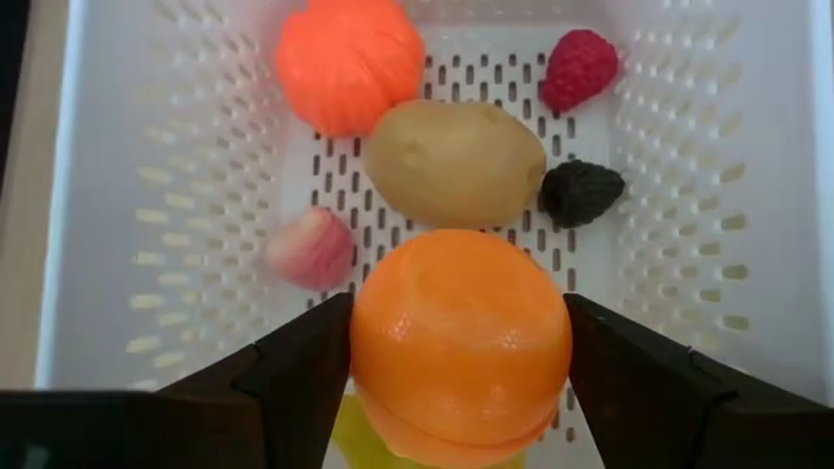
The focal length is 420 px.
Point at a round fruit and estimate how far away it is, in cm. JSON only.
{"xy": [459, 341], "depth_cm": 7.8}
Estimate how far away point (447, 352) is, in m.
0.08
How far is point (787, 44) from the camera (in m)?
0.08
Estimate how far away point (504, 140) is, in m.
0.12
